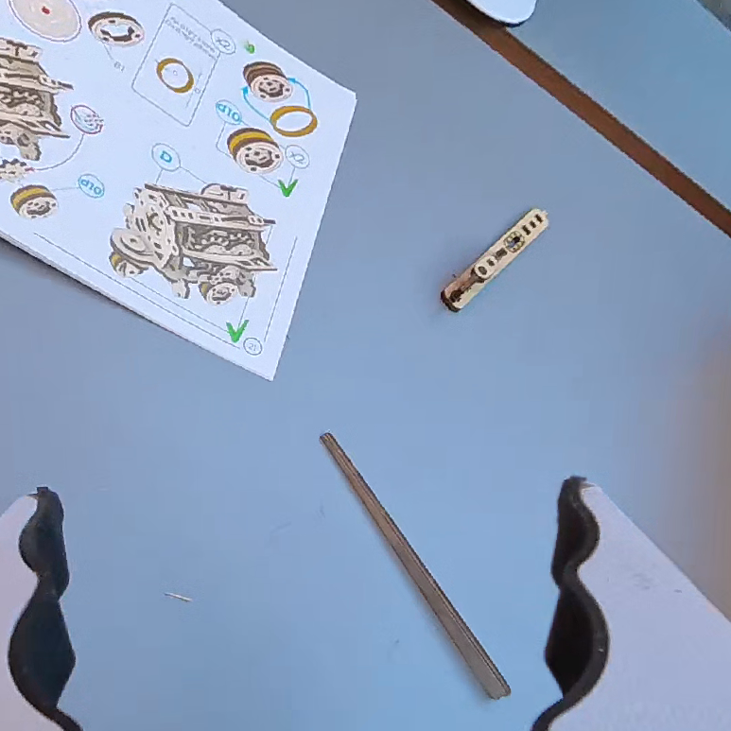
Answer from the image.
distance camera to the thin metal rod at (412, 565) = 244mm.
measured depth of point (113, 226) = 250mm.
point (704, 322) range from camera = 402mm.
